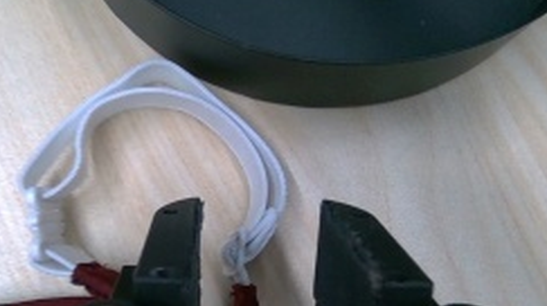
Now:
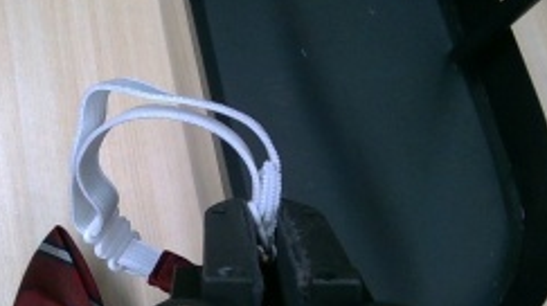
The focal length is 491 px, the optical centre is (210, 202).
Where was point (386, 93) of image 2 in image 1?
out of view
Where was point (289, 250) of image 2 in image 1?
on the gripper
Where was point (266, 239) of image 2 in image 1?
moved
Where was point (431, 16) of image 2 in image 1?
out of view
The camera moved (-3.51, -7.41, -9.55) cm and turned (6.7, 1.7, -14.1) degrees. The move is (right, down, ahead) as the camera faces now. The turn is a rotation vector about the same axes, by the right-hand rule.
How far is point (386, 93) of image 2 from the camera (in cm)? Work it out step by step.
Same point in image 1: out of view, so can't triangulate
Estimated depth ≈ 26.1 cm
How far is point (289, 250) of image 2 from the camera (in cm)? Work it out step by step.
Same point in image 1: it moves with the camera, so can't triangulate
Estimated depth ≈ 8.4 cm
